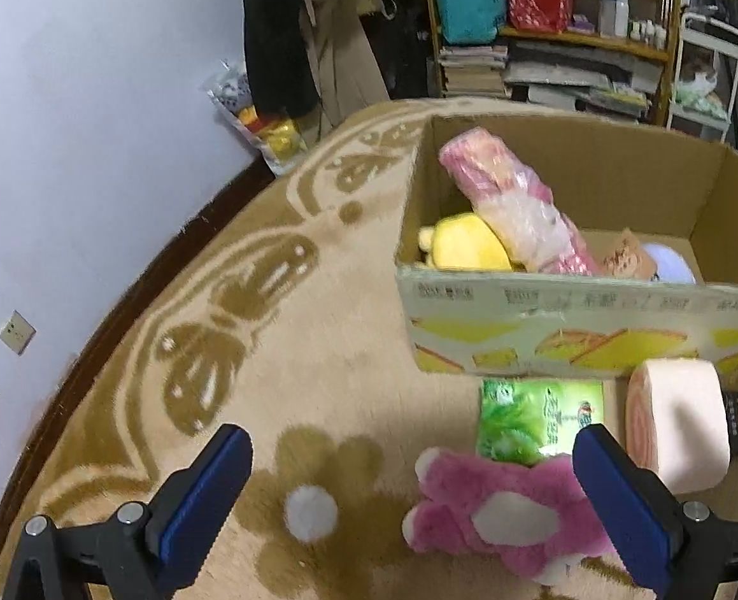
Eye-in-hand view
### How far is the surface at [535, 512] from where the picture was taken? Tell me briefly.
In this image, the depth of the surface at [535, 512] is roughly 155 mm.

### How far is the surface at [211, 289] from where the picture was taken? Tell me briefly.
In this image, the depth of the surface at [211, 289] is roughly 367 mm.

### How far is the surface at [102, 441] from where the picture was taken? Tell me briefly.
In this image, the depth of the surface at [102, 441] is roughly 284 mm.

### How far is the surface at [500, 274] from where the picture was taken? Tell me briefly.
In this image, the depth of the surface at [500, 274] is roughly 161 mm.

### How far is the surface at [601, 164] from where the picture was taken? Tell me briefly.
In this image, the depth of the surface at [601, 164] is roughly 246 mm.

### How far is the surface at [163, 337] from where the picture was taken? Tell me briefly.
In this image, the depth of the surface at [163, 337] is roughly 336 mm.

